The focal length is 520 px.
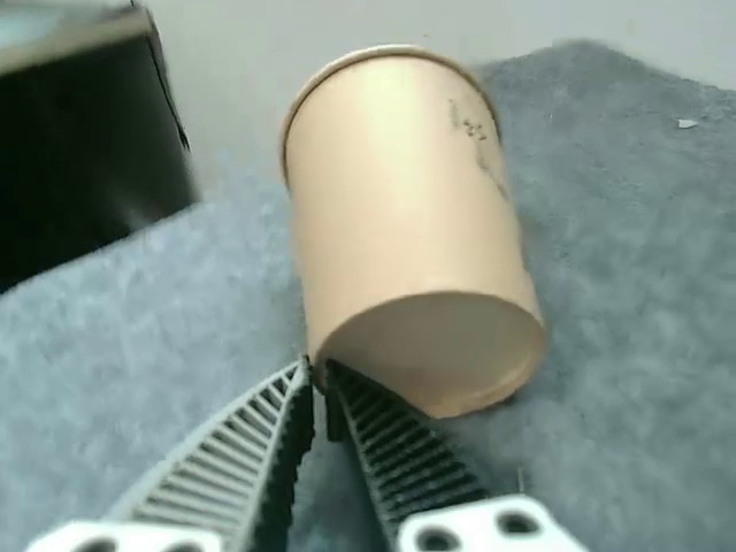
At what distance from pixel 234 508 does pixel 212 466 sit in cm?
1.1

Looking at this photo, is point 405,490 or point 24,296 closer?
point 405,490

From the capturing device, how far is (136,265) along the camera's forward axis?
0.624 ft

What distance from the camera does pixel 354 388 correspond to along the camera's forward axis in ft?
0.369

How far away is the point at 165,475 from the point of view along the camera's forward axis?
0.283ft

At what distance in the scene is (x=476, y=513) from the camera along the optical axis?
0.075m

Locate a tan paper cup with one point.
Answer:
(403, 230)

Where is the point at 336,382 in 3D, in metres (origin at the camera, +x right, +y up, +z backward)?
(-0.005, -0.025, -0.115)

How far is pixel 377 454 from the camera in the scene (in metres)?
0.093

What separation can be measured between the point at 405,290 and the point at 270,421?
0.037 metres

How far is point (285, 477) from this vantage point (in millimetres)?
99

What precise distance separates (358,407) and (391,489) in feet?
0.075

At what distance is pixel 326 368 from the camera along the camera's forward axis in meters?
0.121

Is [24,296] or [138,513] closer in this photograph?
[138,513]

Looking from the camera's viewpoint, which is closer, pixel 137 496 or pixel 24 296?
pixel 137 496

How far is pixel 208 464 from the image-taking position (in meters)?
0.089

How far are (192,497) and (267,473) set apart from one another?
0.012 m

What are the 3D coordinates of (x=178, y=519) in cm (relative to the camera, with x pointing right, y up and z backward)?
(-2.6, -3.7, -7.8)
